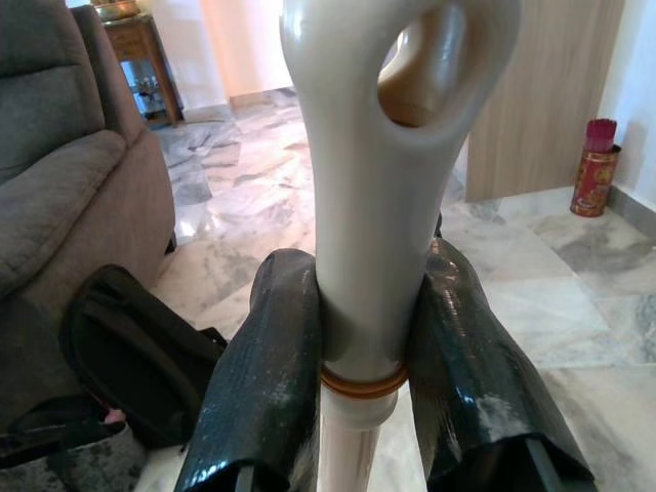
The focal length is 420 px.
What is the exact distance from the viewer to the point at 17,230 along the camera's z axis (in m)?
0.811

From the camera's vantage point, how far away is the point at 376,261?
0.229 feet

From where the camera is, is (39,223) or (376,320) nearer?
(376,320)

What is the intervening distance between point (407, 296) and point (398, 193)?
2.3 centimetres

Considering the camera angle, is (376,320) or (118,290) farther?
(118,290)

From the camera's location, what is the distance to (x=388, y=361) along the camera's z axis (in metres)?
0.088

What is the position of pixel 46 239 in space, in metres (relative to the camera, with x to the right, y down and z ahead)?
(-0.563, -0.010, 0.824)

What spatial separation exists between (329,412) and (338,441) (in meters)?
0.022

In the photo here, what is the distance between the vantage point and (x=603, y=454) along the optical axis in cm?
80.7

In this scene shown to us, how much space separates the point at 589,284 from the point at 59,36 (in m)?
1.520

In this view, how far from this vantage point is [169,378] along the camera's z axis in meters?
0.915

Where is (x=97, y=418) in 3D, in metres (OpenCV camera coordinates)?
(-0.483, 0.359, 0.861)

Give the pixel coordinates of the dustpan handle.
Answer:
(380, 194)

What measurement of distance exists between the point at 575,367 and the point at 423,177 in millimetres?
1077

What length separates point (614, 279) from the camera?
115.8cm

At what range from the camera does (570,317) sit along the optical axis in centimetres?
107.2

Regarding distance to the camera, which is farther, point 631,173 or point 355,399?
point 631,173

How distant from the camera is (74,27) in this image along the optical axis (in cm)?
107.4
